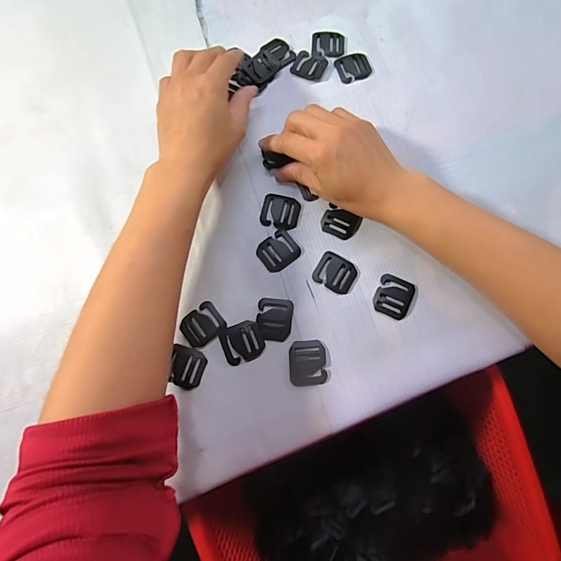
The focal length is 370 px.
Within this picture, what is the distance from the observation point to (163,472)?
24.0 cm

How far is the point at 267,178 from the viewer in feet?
1.141

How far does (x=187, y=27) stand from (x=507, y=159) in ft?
1.194

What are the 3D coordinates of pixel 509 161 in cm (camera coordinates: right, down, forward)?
(21.9, -11.4, 32.6)

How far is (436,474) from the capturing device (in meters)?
0.402

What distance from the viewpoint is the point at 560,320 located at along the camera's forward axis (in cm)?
24.3

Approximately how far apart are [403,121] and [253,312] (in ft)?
0.781

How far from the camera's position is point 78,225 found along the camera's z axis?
355 mm

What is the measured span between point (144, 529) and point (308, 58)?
1.337 feet

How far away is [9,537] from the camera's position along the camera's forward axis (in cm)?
18.8

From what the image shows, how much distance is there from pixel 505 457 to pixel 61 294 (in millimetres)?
450

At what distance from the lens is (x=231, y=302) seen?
332 mm

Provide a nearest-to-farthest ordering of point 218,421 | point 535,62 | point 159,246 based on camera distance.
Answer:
1. point 159,246
2. point 218,421
3. point 535,62

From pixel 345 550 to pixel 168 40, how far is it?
0.570 meters

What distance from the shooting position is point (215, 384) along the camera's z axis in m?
0.320

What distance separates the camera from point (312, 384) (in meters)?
0.314

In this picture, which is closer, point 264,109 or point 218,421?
point 218,421

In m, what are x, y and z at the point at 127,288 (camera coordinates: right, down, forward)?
(-0.099, 0.003, 0.247)

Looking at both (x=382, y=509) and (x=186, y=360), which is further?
(x=382, y=509)

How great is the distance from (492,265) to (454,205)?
5.3 cm

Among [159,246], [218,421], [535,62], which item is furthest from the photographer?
[535,62]

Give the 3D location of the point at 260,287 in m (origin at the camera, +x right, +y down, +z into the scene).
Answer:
(-0.016, 0.004, 0.331)

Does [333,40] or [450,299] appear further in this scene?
[333,40]
